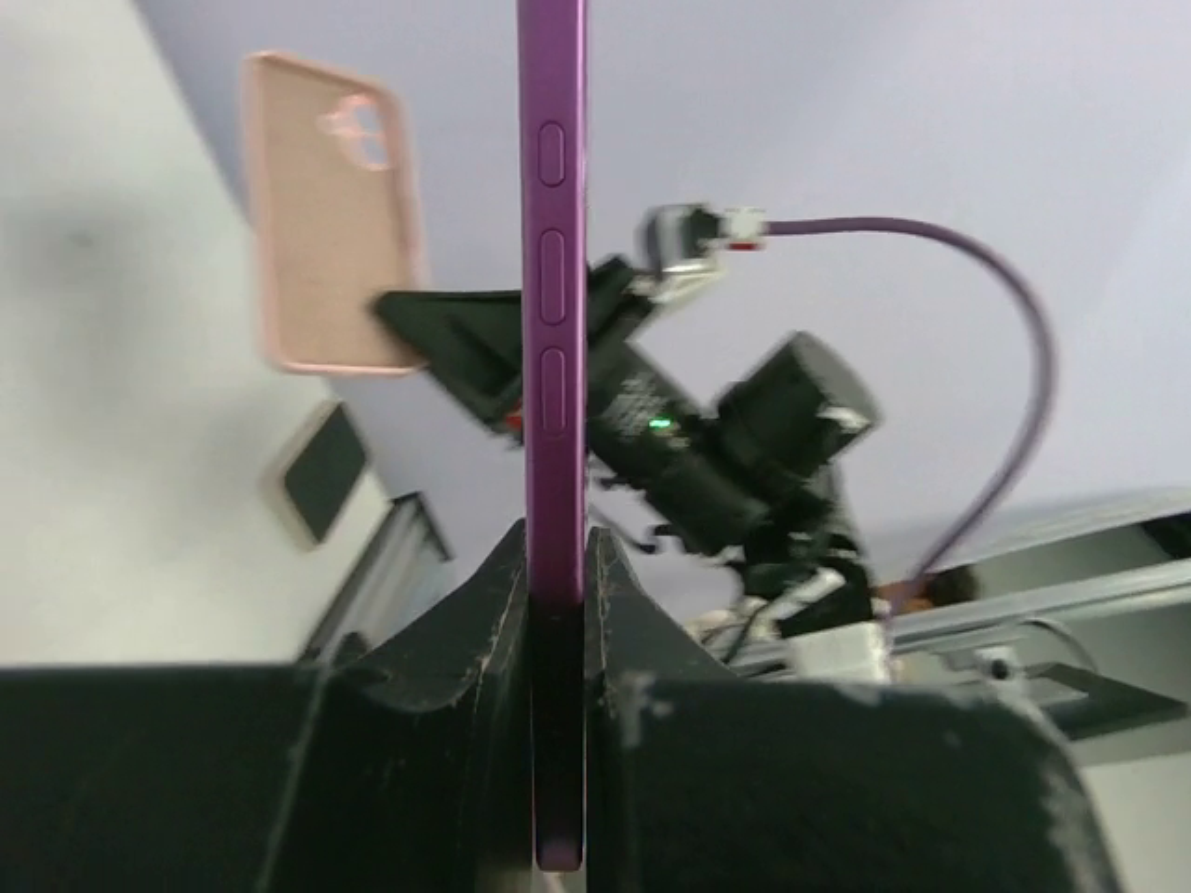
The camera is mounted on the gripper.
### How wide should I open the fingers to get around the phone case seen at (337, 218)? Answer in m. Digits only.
0.078

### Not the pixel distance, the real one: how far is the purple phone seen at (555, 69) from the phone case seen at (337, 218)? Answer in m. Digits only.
0.283

